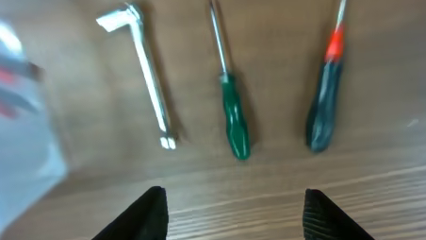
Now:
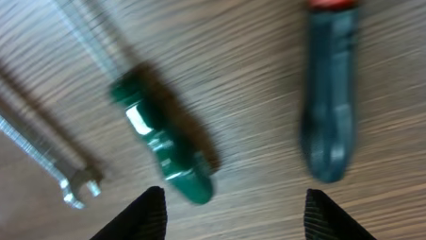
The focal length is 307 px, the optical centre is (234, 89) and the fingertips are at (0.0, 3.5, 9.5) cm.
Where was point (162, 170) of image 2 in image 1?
[228, 132]
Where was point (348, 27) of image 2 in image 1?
[336, 74]
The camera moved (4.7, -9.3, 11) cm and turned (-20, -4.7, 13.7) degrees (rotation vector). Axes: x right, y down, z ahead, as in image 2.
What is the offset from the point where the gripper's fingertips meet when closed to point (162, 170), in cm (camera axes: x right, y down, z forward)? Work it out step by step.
Match in image 1: (228, 132)
Lens distortion: small
With the camera's turn undone = (228, 132) rotated by (20, 4.7, -13.7) degrees = (251, 22)
Shift in y = 22 - 170 = -148 px
Pixels from centre = 22 - 89 = -67 px
Depth = (focal length * move down - pixels from centre * move ahead) / shift = (307 * (-9.3) - (-67) * 11) / (-148) = (-2855.1 - (-737)) / (-148) = -2118.1 / (-148) = 14.3 cm
Right of the camera = (x - centre x) * depth / focal length = (162 - 234) * 14.3 / 307 = -3.4 cm
Down from the camera = (y - centre y) * depth / focal length = (170 - 89) * 14.3 / 307 = 3.8 cm
From the fingertips = (right, down, depth) - fingertips = (-3.4, 3.8, 14.3) - (0.0, 3.5, 9.5) = (-3.4, 0.3, 4.8) cm
If I closed now, would that point be between the fingertips? no
